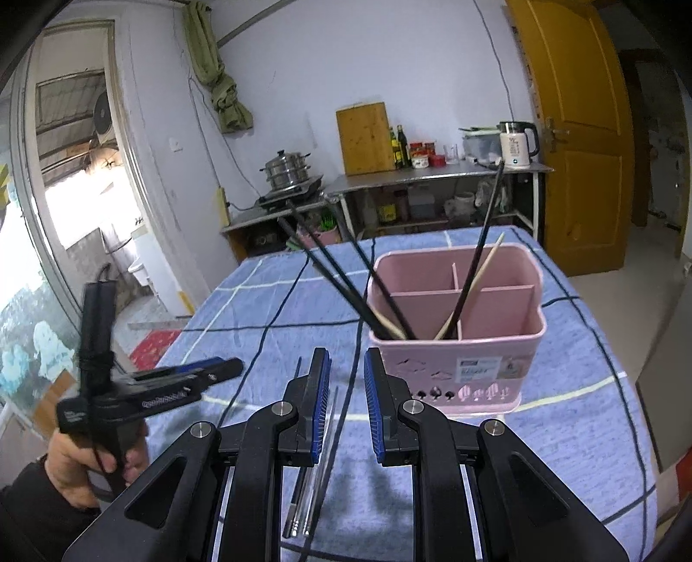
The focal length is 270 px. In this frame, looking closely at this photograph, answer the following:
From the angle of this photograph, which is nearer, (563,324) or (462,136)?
(563,324)

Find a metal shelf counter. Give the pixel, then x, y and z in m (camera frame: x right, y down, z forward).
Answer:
(433, 173), at (0.442, -0.579, 1.171)

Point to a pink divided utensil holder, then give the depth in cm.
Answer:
(459,346), 18.4 cm

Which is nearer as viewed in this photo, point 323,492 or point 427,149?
point 323,492

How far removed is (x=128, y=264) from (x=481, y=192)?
3982 mm

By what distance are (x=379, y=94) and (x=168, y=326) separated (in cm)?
241.2

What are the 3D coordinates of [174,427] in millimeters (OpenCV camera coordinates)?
(-246, 199, 294)

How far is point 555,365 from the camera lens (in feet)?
0.747

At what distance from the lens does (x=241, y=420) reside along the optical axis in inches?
11.59

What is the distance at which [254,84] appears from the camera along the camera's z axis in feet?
4.324

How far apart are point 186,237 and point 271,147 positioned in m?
0.857

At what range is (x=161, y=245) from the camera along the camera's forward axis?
117.2 centimetres

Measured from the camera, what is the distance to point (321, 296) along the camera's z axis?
49.1 centimetres

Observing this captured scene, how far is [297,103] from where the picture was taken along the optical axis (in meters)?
1.382

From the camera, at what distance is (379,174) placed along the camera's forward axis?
141.3cm

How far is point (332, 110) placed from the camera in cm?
138.2

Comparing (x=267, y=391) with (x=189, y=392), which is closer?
(x=189, y=392)

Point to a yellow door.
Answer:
[575, 130]

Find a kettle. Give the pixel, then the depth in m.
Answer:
(517, 145), 0.899 m

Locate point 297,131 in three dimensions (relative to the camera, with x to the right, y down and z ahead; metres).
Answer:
(-0.296, -1.035, 1.492)

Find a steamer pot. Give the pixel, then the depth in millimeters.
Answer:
(288, 171), 1343 millimeters

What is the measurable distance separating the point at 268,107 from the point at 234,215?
2.556ft
